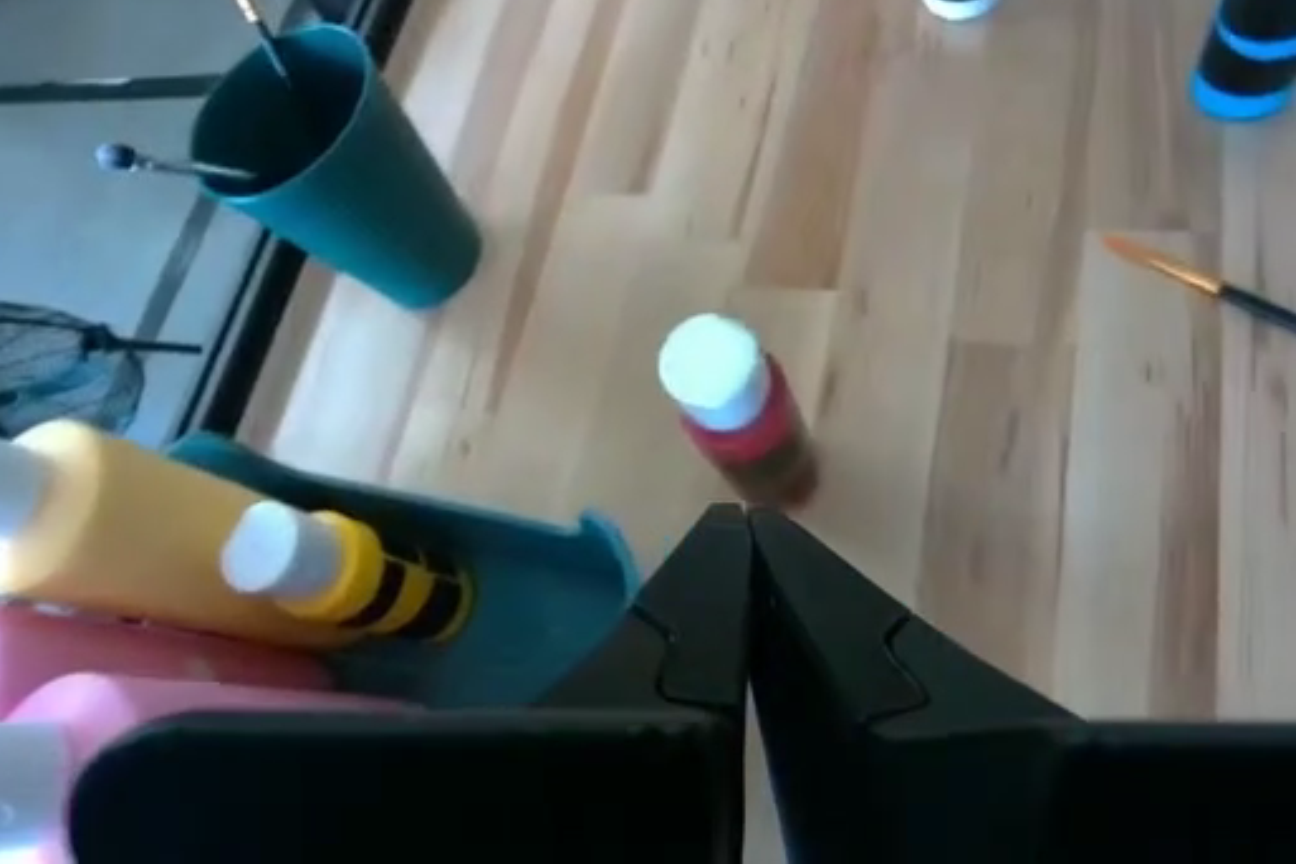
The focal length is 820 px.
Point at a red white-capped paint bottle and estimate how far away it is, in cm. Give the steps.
Position in the image: (723, 380)
Endpoints: (689, 438), (786, 389)
Size in the image = √((786 - 689)² + (438 - 389)²) = 109 px
Physical size ≈ 3.1 cm
Distance from the camera = focal length × physical size / size in the image = 820 × 3.1 / 109 = 23.3 cm
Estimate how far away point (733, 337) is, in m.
0.22
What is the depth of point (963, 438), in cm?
28.9
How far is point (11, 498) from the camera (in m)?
0.20
